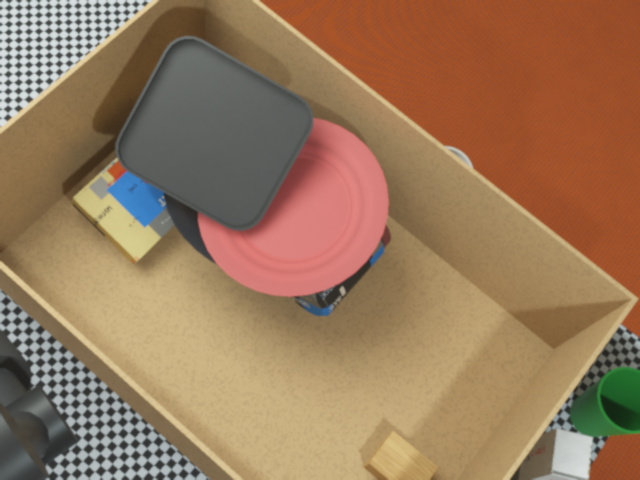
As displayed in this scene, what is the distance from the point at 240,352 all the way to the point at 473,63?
1.357m

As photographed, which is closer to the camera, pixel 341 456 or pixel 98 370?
pixel 98 370

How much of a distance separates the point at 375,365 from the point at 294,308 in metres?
0.121

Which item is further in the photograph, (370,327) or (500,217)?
(370,327)

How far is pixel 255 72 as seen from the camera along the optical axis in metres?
0.909

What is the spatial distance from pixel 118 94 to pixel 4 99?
0.204 meters

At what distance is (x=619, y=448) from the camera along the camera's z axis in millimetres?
1833

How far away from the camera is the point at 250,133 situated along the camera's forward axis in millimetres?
925

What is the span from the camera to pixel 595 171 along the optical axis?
2074 millimetres

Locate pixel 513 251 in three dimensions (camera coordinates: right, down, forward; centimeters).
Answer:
(21.8, 1.3, 95.7)

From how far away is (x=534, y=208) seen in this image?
2019mm

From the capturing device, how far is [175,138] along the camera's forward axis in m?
0.925

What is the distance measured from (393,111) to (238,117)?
16.8cm

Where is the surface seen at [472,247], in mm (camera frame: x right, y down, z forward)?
(183, 9, 1016)

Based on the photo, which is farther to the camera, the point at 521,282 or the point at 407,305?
the point at 407,305

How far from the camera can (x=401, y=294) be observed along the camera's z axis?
107.0 cm

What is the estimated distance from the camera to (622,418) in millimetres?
1014
